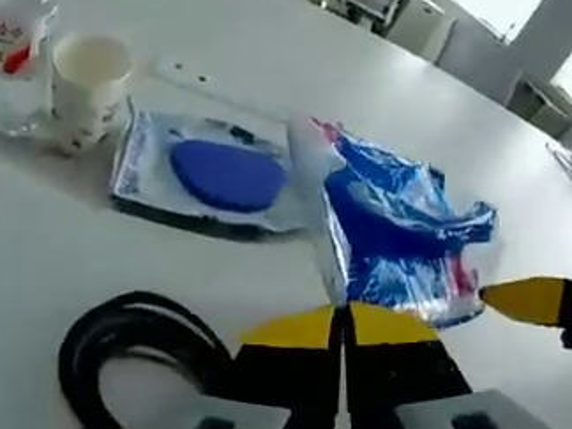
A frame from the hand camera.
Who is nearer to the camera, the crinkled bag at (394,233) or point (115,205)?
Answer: the crinkled bag at (394,233)
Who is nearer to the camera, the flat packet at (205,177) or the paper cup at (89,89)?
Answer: the paper cup
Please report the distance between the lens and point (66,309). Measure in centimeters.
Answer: 20.4 centimeters
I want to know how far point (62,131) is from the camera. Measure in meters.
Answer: 0.250 meters
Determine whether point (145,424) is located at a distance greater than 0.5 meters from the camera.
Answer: no
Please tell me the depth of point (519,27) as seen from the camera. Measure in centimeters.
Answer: 239.8 centimeters
